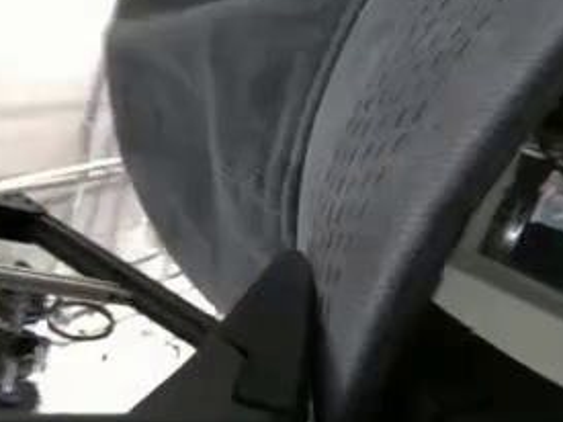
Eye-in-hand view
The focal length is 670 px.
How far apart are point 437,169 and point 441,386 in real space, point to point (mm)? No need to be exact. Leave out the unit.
25

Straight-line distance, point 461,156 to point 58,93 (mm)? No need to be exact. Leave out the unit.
2846

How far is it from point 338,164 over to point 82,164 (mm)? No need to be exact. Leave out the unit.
3061

